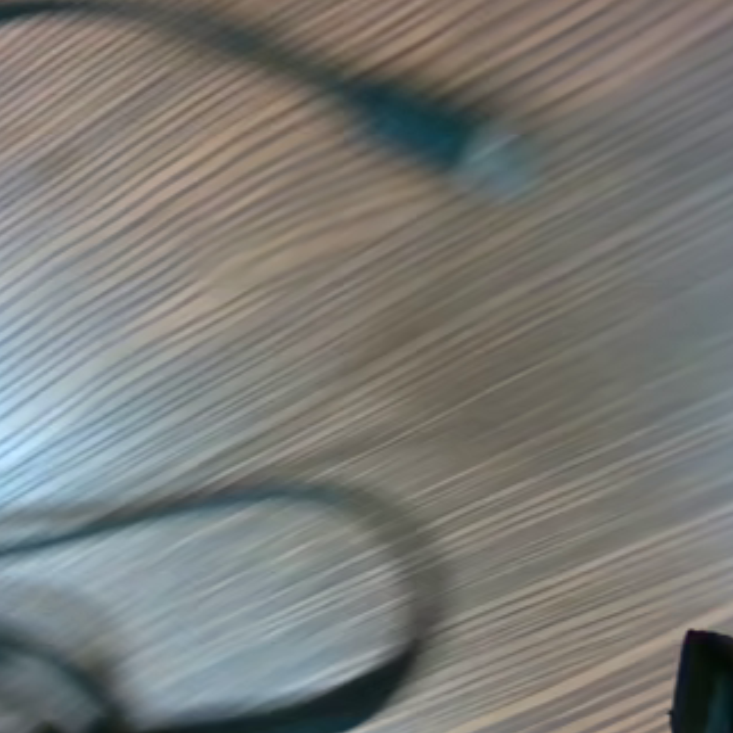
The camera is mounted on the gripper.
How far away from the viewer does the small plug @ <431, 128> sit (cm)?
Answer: Maybe 16.3 centimeters.
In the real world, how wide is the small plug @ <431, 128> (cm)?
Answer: I'd put it at 1.4 centimeters.
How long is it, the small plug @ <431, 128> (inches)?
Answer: Maybe 1.8 inches.
